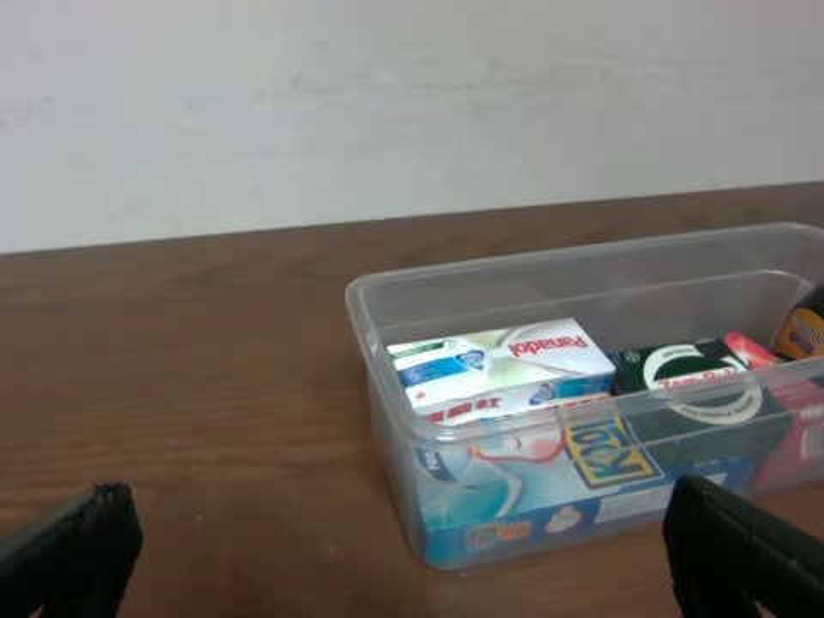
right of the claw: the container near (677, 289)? yes
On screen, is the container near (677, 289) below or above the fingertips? above
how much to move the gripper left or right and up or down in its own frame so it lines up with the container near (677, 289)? 19.0 centimeters right, then 7.6 centimeters down
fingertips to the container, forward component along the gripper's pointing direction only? 26.3 centimeters
